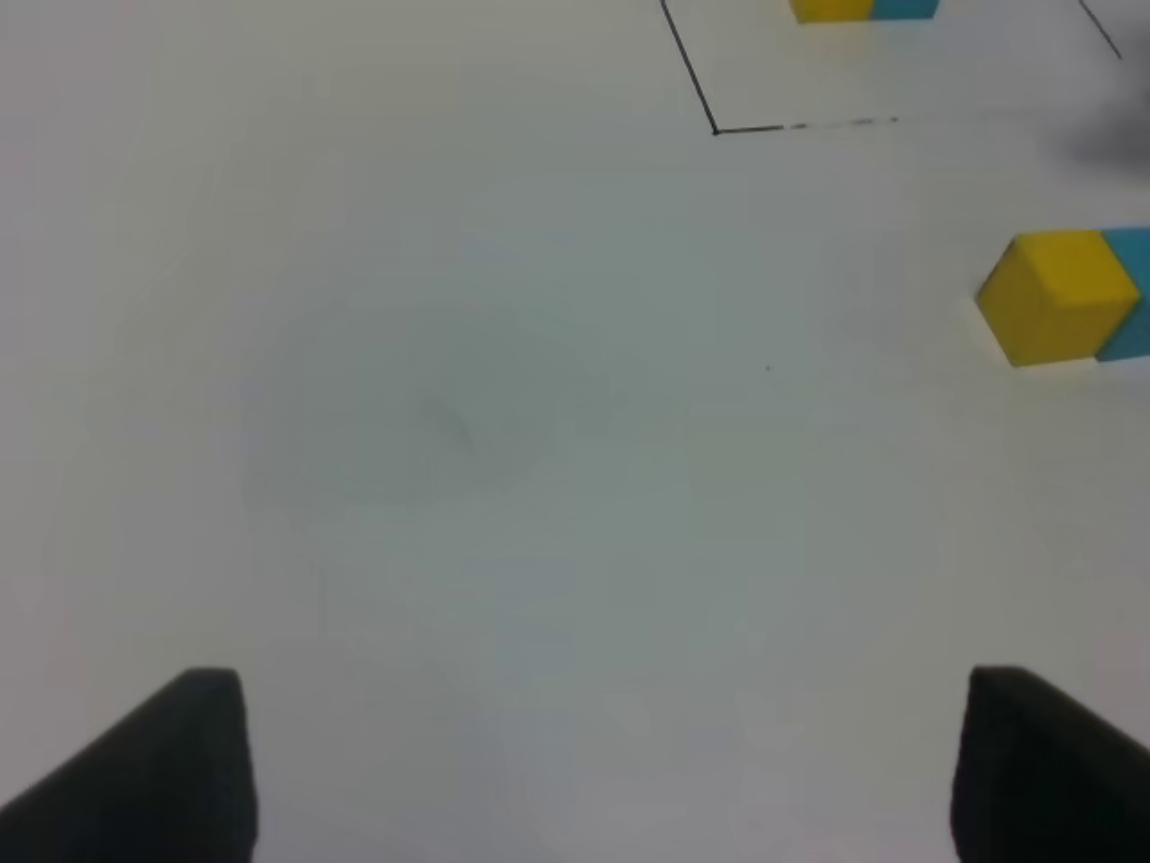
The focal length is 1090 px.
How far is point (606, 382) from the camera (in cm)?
43.7
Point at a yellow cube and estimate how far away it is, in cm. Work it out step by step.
Position in the image: (1057, 297)
Endpoints: (1015, 238), (1092, 353)
Apparent size = √((1092 - 1015)² + (353 - 238)²) = 138 px
Real size ≈ 6.0 cm
Distance from the camera = focal length · real size / apparent size = 1090 · 6.0 / 138 = 47.4 cm
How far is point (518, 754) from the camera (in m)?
0.350
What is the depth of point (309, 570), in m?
0.379
